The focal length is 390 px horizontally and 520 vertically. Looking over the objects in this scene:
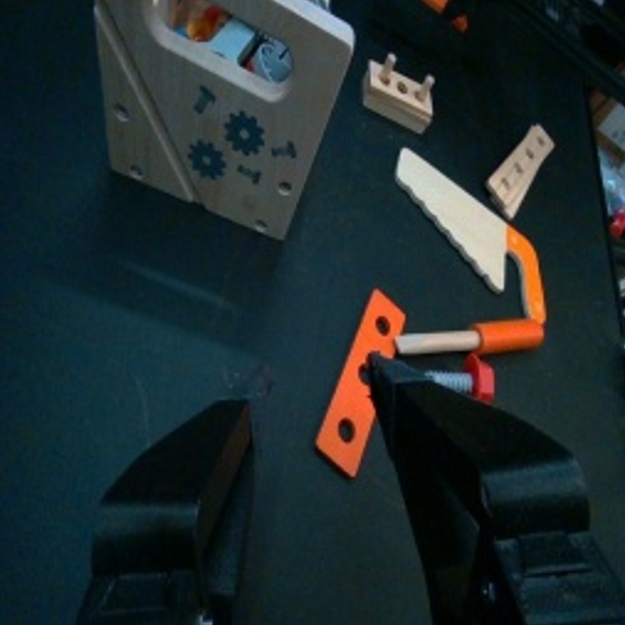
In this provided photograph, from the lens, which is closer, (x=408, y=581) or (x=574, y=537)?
(x=574, y=537)

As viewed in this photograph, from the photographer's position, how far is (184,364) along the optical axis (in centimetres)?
24.4

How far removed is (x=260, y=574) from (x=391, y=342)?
151mm

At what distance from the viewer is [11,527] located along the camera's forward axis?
0.623ft

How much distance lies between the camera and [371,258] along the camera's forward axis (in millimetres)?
326

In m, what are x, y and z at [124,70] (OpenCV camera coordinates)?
(-0.106, -0.103, 0.218)

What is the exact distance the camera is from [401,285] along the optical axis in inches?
12.93

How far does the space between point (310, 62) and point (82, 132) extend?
0.18 m

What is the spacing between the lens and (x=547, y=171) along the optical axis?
0.49 meters

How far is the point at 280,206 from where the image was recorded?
273 mm

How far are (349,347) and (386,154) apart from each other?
0.550 feet

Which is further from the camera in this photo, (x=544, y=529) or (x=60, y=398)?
(x=60, y=398)

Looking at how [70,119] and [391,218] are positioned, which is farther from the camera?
[391,218]

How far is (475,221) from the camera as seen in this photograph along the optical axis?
38.8 centimetres

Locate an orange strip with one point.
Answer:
(366, 384)

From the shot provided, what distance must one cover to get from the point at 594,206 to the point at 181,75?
52.4 cm

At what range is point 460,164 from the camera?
423 mm

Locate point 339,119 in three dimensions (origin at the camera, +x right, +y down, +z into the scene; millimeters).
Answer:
(26, -138, 369)
